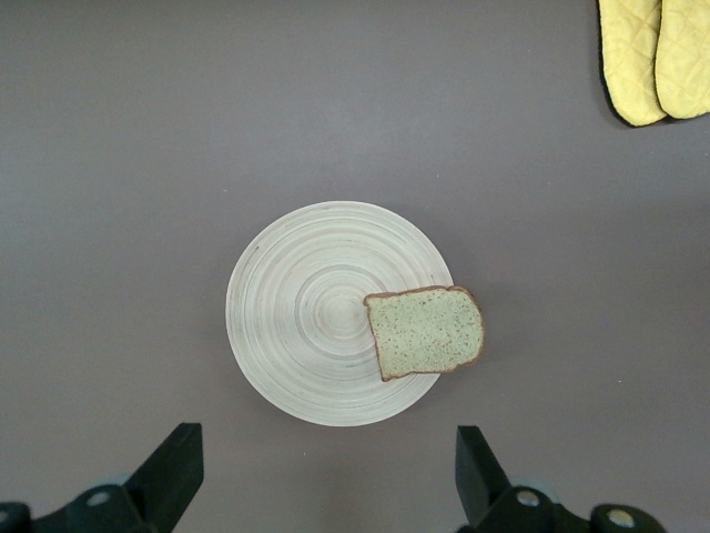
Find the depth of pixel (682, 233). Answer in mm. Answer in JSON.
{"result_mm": 558}

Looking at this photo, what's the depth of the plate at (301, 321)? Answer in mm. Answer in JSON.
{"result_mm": 586}

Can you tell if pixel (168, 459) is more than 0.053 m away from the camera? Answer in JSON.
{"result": true}

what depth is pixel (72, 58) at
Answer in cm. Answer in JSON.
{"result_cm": 54.6}

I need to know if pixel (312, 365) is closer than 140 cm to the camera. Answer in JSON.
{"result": true}

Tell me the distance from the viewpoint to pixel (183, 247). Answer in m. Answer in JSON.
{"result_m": 0.582}

